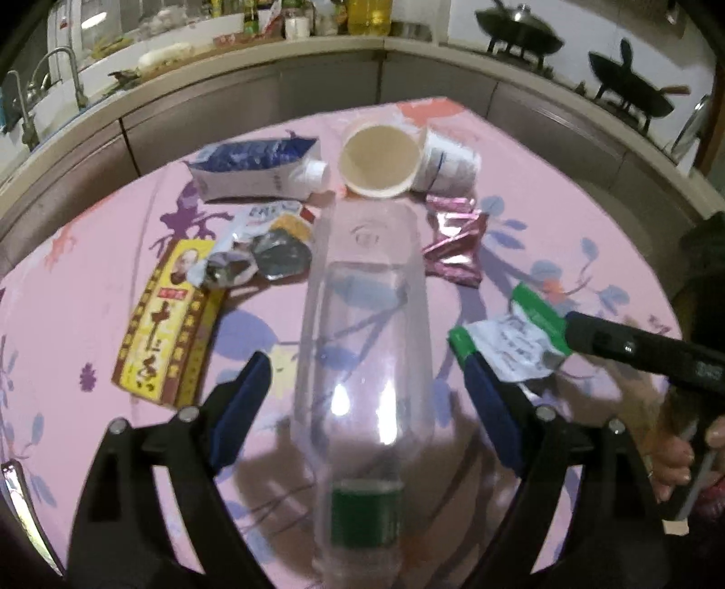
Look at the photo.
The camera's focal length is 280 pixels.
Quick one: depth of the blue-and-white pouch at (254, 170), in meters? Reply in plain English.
About 0.209 m from the camera.

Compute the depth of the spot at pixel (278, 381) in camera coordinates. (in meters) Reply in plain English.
Its depth is about 0.153 m.

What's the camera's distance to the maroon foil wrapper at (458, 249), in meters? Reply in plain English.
0.202 m or so.

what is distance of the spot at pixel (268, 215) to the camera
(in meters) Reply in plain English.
Looks like 0.183 m.

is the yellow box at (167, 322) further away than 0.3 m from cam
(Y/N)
N.

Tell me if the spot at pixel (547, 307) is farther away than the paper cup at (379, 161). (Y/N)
N.

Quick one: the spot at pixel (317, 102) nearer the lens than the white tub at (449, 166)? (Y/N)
N.

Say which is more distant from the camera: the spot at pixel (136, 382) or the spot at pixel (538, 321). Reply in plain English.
The spot at pixel (538, 321), by depth.

